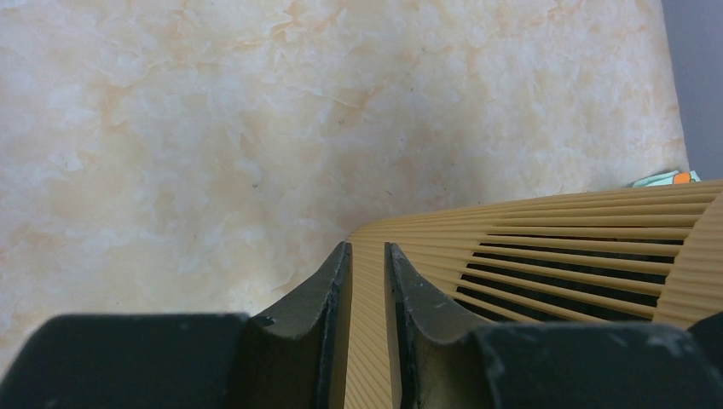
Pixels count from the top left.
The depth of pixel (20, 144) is 25.8 centimetres.
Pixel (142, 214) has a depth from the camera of 28.7 centimetres.
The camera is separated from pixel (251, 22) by 32.2 centimetres.
